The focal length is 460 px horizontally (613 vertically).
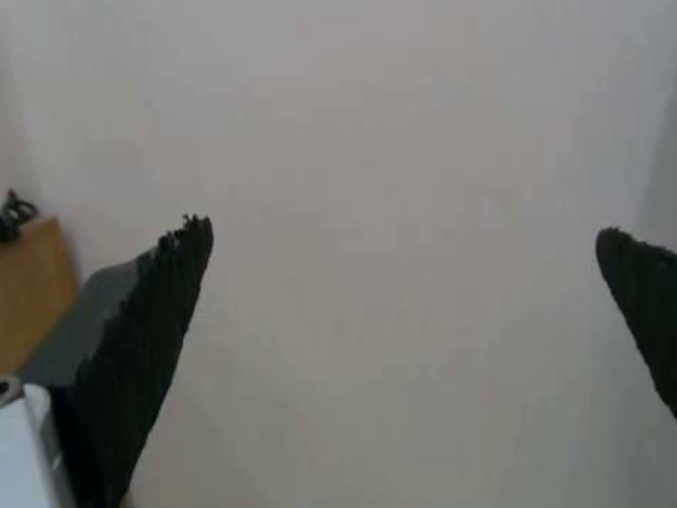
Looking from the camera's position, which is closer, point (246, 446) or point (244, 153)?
point (244, 153)

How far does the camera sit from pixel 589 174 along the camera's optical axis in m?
0.494

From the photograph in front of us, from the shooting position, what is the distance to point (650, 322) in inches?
3.84

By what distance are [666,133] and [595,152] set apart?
70 millimetres

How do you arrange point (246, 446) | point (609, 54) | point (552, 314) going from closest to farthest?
point (609, 54), point (552, 314), point (246, 446)

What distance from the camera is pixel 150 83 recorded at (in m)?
0.624

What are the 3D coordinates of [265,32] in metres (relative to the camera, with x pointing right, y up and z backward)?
(-0.089, 0.205, -0.564)

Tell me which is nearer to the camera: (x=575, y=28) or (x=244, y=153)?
(x=575, y=28)

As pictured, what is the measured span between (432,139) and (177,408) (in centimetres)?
49.7

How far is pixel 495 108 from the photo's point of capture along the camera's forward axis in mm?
507

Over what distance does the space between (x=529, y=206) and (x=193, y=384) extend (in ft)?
1.694

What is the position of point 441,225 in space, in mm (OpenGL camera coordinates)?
(126, 26, -554)

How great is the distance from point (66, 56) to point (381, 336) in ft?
1.720

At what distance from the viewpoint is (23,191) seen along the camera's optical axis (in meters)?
0.725

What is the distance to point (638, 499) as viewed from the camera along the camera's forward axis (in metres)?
0.561

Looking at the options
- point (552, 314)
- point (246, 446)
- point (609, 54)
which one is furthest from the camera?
point (246, 446)

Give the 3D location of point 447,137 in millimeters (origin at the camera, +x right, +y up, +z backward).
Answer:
(129, 103, -529)

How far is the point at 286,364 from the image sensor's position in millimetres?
659

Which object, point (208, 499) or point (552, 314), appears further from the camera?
point (208, 499)

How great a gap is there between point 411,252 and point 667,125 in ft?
0.969

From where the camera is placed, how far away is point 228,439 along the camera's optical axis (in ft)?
2.348

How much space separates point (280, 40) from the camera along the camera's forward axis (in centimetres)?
56.0

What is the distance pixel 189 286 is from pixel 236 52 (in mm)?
514
